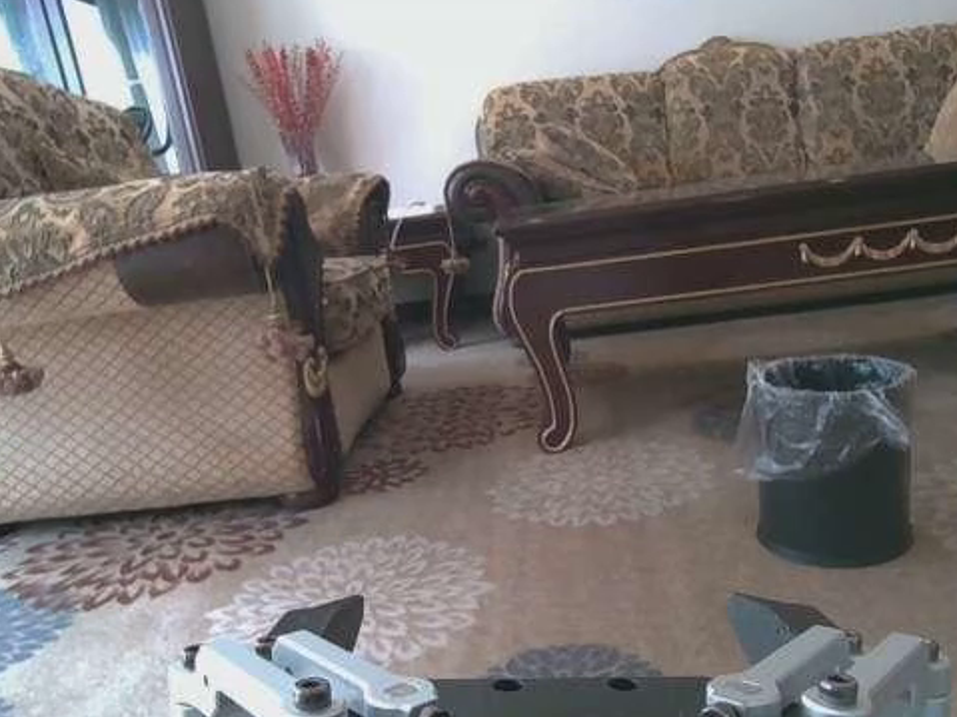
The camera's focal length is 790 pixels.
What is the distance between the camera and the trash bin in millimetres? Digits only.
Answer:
1066
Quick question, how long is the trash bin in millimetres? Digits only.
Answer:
330
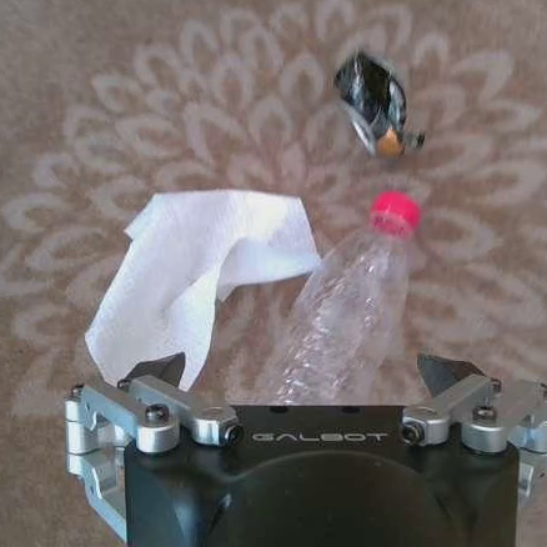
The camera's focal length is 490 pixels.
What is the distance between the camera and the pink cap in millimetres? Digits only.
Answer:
314
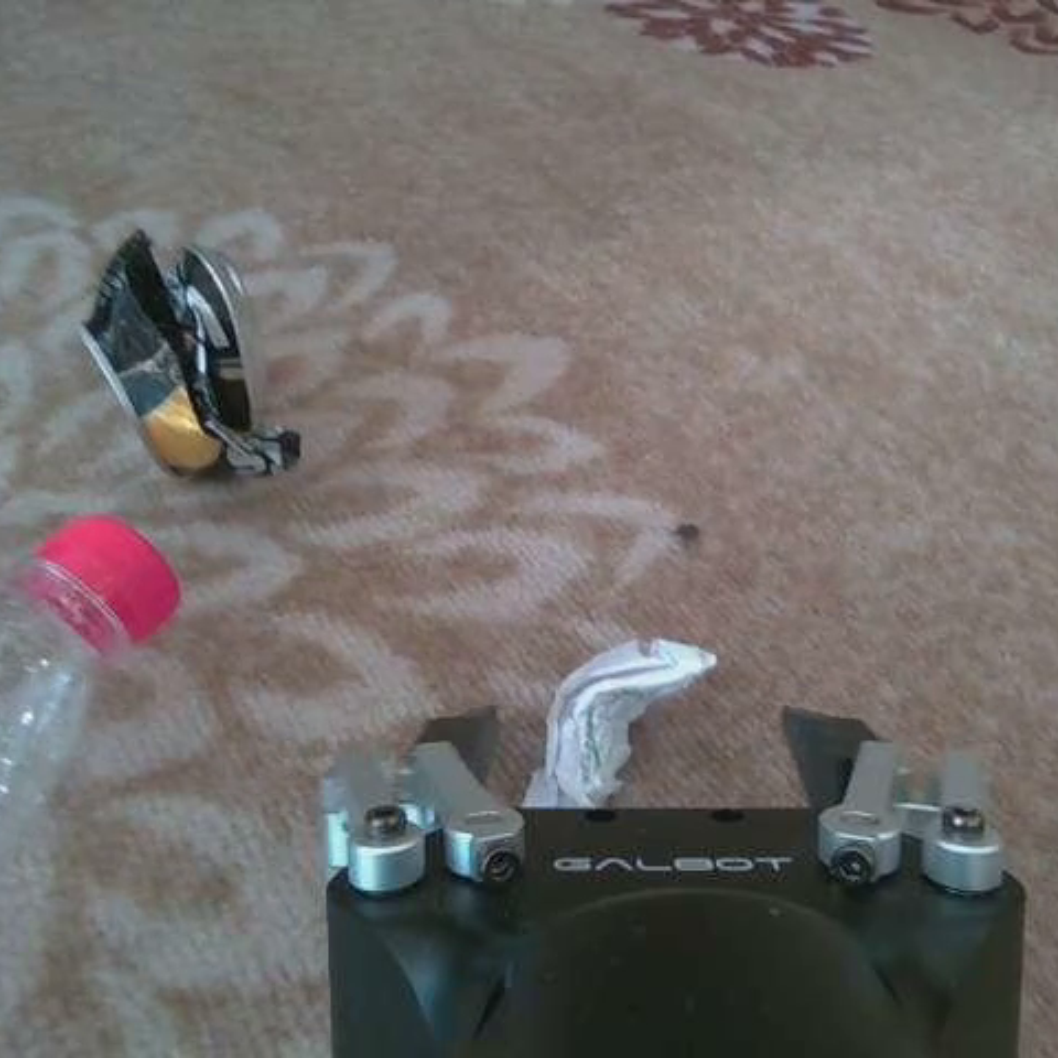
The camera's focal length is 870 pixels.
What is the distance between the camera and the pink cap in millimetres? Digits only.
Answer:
195
